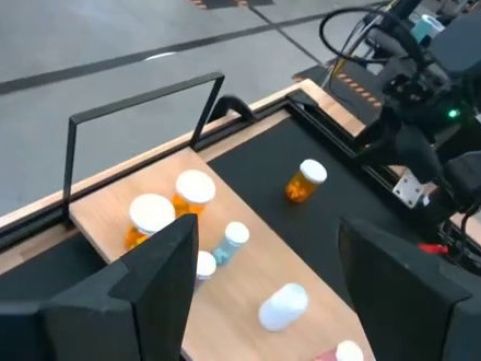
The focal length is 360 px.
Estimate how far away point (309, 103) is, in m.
0.79
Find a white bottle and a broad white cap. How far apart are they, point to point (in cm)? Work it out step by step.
White bottle: pixel (283, 306), depth ~ 35.9 cm
Broad white cap: pixel (313, 170), depth ~ 56.9 cm
Gap in the image plane ~ 15.6 cm
Depth gap = 56.9 - 35.9 = 21.0 cm
Straight-line distance = sqrt(gap in the image plane**2 + depth gap**2) = sqrt(15.6**2 + 21.0**2) = 26.2 cm
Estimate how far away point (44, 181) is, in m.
1.35
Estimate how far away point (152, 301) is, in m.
0.07
